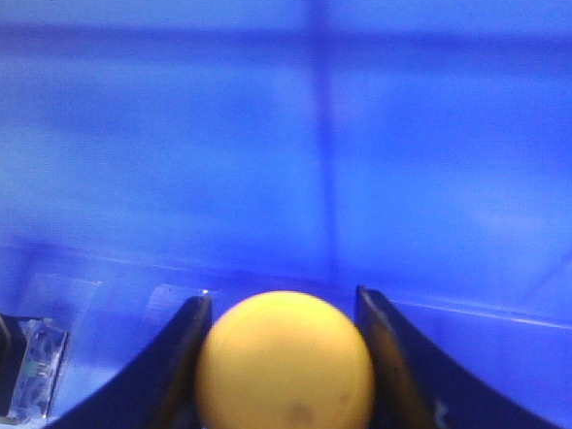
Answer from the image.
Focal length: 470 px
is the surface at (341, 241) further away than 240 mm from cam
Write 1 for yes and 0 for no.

0

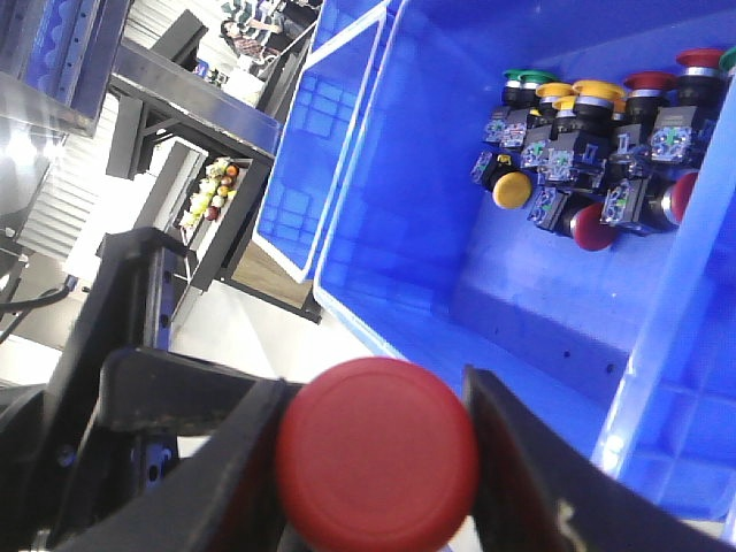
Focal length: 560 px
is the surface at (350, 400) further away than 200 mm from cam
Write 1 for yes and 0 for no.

0

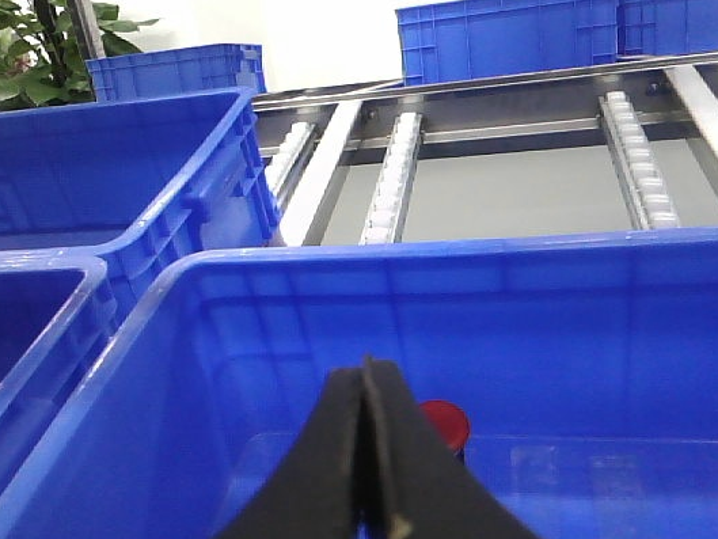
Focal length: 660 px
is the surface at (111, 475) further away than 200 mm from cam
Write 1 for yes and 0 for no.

1

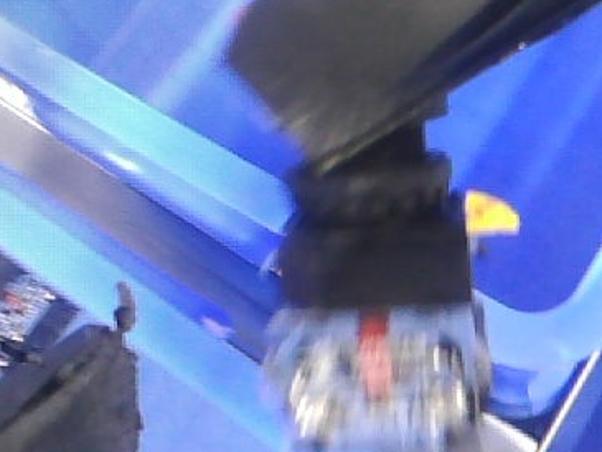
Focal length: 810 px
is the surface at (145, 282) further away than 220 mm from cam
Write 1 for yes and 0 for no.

1

